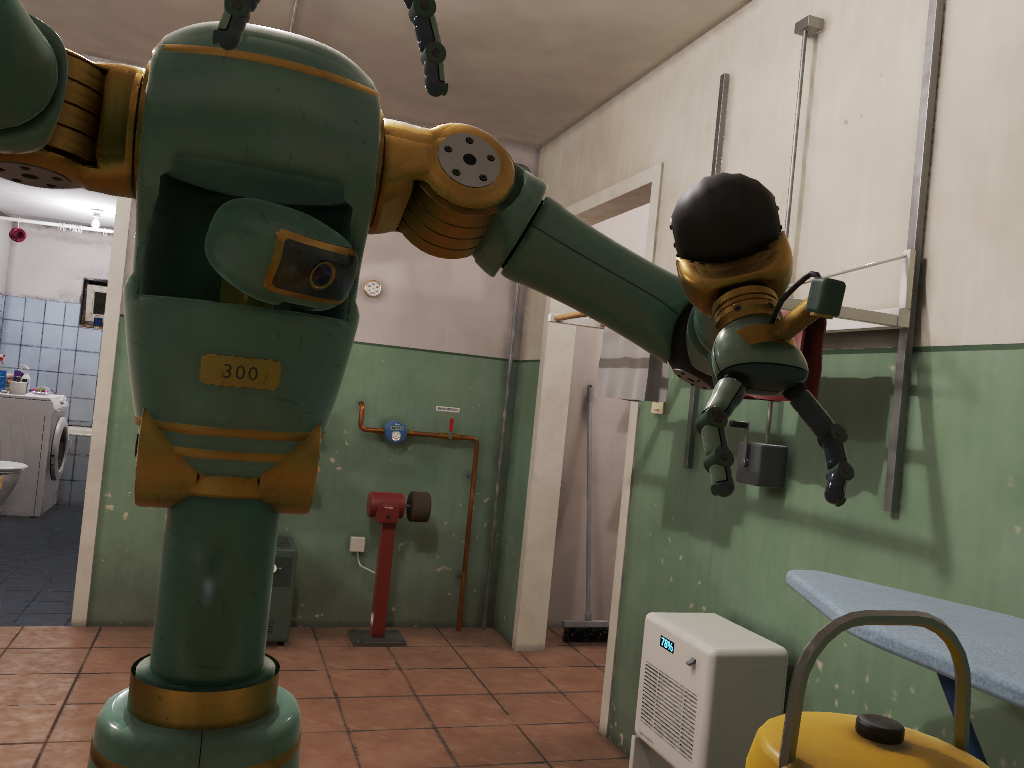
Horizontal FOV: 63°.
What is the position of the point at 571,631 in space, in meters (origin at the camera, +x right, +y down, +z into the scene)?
(0.289, 1.203, 4.043)

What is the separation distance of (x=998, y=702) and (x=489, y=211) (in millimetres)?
1440

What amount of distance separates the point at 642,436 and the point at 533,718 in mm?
1118

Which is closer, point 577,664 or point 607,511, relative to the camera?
point 577,664

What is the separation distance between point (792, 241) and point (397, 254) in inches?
87.37

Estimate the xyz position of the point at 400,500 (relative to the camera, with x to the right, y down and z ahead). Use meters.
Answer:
(-0.508, 0.531, 3.791)

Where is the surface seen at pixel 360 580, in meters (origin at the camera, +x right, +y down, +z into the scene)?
(-0.726, 0.942, 3.988)

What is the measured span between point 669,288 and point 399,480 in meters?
3.425

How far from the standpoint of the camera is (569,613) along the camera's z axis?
4.350m

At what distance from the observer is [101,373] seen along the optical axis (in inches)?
141.63

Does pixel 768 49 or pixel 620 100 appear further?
pixel 620 100

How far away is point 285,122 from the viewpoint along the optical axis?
25.05 inches

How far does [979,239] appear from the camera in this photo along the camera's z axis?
1.684m

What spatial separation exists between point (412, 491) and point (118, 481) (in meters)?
1.280

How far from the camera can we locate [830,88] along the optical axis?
2.165 m

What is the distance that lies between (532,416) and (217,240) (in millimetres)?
3371

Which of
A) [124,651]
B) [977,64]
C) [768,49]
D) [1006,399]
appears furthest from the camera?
[124,651]

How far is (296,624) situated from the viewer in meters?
3.894

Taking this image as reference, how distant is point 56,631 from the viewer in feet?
11.463

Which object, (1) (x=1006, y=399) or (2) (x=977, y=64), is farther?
(2) (x=977, y=64)

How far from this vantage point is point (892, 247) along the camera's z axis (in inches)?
75.00

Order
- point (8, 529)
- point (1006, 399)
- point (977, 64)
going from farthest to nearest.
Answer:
point (8, 529) > point (977, 64) > point (1006, 399)

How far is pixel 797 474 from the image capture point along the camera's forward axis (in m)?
2.135
